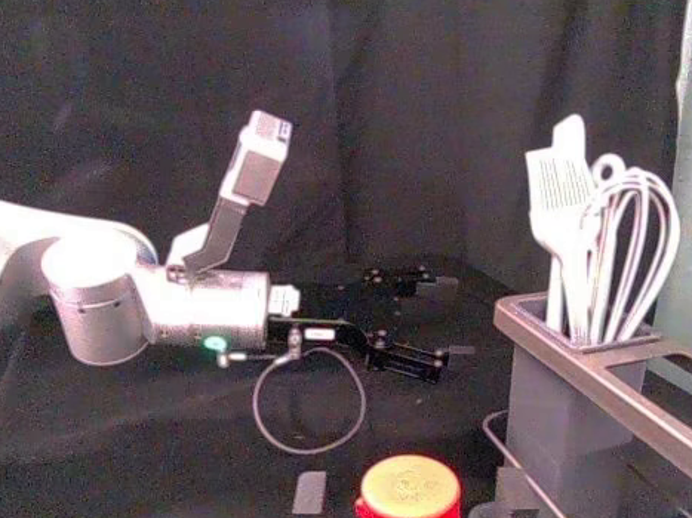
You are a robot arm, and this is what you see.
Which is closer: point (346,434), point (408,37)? Point (346,434)
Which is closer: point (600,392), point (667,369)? Point (600,392)
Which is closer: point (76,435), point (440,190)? Point (76,435)
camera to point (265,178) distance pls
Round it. 13 inches
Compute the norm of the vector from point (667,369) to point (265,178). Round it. 33 inches
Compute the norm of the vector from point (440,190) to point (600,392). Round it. 26 inches
